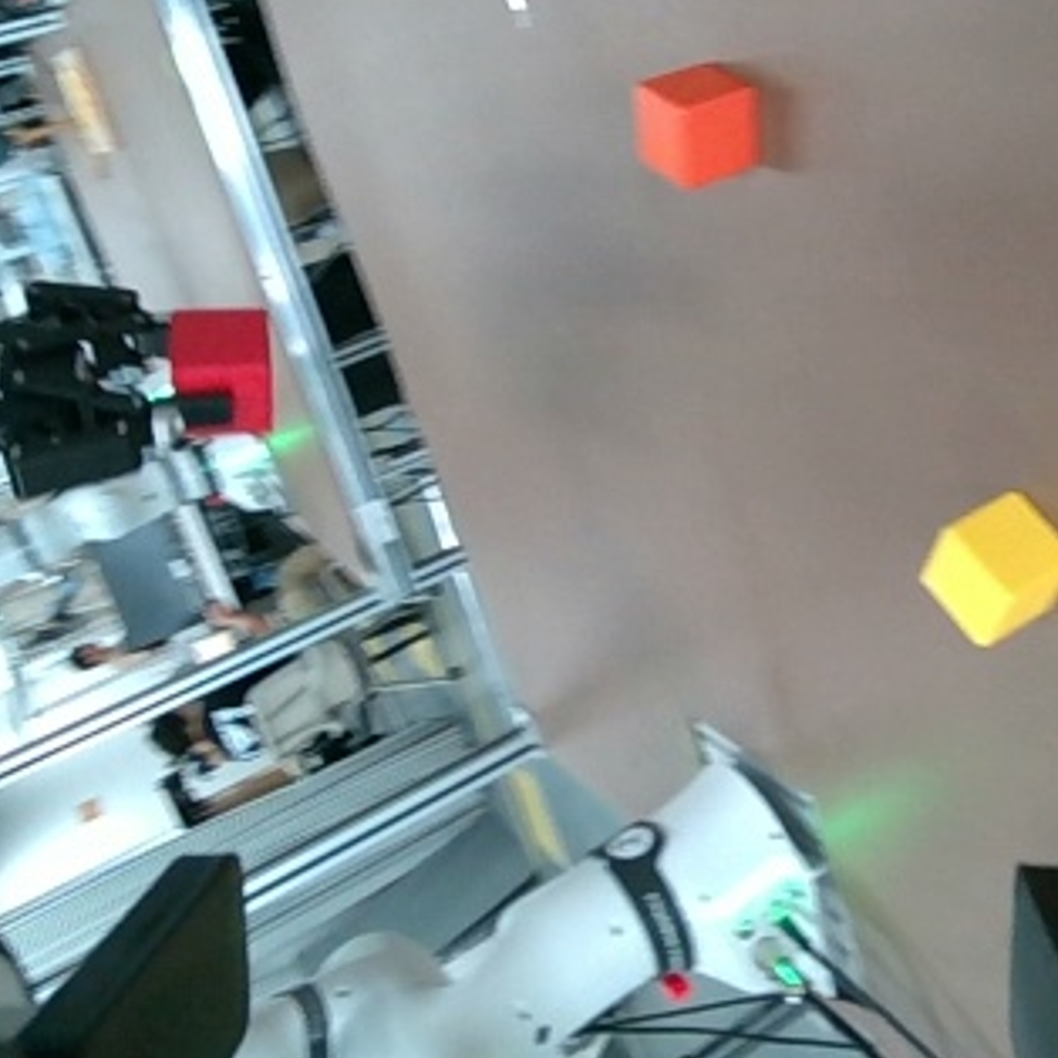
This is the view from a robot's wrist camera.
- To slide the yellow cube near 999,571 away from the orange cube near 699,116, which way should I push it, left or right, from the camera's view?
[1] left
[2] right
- [2] right
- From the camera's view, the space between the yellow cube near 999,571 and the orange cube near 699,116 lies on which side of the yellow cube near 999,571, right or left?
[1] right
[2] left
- [2] left
